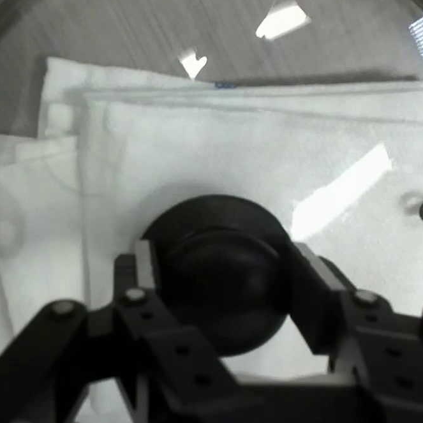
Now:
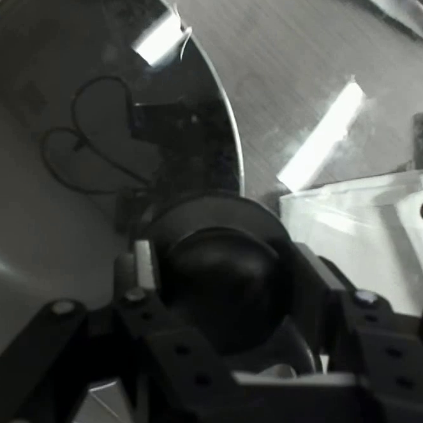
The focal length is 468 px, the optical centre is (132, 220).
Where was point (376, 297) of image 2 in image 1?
on the gripper
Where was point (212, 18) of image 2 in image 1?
out of view
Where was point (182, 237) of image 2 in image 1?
moved
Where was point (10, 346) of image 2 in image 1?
on the gripper
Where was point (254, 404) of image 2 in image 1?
on the gripper
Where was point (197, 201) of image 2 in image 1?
moved
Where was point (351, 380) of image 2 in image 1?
on the gripper
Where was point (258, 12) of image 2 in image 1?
out of view
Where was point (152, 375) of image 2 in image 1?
on the gripper
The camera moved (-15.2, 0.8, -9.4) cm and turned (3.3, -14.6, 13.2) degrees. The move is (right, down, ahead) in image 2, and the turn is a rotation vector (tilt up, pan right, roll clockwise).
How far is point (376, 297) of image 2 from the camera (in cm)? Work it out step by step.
Same point in image 1: it moves with the camera, so can't triangulate
Depth ≈ 12.6 cm
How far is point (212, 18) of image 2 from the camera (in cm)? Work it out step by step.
Same point in image 1: out of view, so can't triangulate
Depth ≈ 29.3 cm
